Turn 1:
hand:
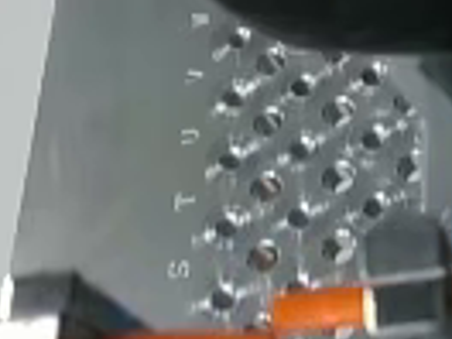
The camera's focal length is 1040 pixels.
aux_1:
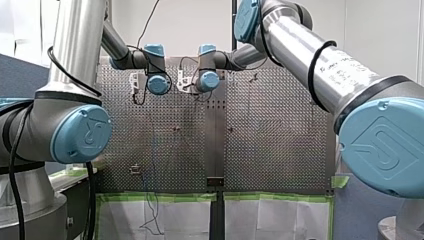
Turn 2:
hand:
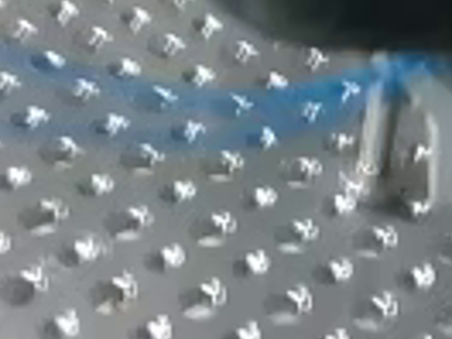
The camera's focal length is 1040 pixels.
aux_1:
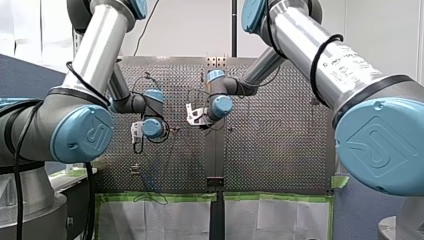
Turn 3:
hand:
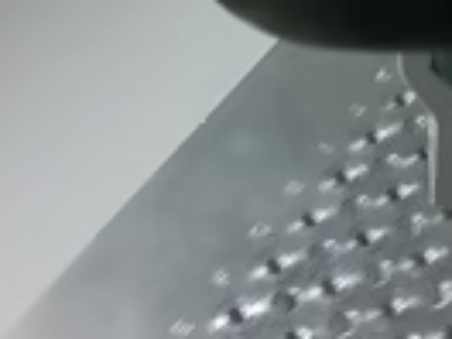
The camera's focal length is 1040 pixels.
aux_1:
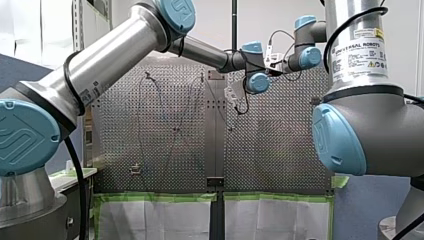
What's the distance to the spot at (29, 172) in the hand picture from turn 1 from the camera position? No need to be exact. ~31 centimeters
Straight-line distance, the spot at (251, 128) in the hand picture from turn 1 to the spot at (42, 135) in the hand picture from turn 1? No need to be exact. ~6 centimeters
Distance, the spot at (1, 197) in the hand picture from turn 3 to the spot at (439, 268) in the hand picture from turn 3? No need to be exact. ~119 centimeters
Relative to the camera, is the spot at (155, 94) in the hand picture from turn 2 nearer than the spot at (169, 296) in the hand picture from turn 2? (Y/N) N
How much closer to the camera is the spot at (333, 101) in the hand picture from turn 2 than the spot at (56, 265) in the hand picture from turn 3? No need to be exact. 105 centimeters
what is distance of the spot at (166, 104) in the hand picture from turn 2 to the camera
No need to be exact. ~28 centimeters
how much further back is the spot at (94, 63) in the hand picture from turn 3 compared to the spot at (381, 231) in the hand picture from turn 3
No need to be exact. ~126 centimeters
